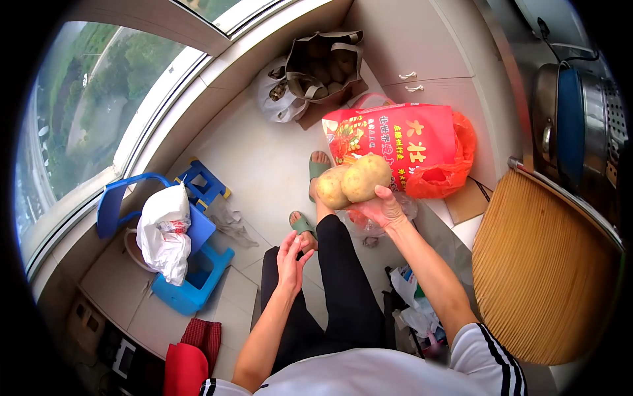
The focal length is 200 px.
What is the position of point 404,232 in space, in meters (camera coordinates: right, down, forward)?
(0.163, 0.083, 0.384)

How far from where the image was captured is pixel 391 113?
0.504 m

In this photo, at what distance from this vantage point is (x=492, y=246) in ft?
1.120

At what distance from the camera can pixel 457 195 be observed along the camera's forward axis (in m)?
0.561

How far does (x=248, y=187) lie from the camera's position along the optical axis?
1018mm

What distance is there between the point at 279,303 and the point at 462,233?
1.684ft

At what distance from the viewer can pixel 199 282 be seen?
121.9cm

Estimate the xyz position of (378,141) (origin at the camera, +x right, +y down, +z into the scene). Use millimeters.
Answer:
(145, -136, 526)

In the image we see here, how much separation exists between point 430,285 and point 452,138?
13.26 inches

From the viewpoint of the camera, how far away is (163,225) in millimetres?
591

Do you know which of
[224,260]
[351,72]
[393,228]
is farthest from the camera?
[224,260]

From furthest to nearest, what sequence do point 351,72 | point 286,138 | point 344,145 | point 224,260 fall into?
point 224,260
point 286,138
point 351,72
point 344,145

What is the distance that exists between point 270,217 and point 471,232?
0.953 m

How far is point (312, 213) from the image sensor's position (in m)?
1.056

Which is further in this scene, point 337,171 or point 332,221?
point 332,221

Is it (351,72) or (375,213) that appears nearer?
(375,213)

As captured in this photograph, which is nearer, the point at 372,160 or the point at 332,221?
the point at 372,160

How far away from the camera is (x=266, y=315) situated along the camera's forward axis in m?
0.345

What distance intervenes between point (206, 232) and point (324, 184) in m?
0.617

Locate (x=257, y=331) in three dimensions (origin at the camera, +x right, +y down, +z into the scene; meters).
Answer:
(-0.132, 0.274, 0.314)

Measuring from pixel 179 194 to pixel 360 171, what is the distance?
66.8 centimetres

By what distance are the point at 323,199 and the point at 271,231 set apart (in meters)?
0.811

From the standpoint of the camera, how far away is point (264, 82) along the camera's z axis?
0.682m
